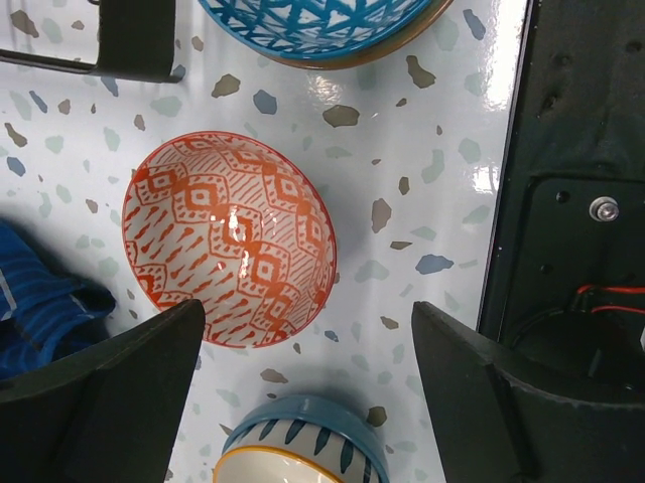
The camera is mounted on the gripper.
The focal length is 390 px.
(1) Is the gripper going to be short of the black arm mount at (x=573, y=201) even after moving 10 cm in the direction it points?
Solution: no
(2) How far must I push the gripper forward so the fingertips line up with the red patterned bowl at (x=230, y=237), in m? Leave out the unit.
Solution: 0.088
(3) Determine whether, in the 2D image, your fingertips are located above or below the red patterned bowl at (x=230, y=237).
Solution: below
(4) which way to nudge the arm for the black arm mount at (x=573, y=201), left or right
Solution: right
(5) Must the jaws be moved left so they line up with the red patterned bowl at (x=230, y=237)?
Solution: yes
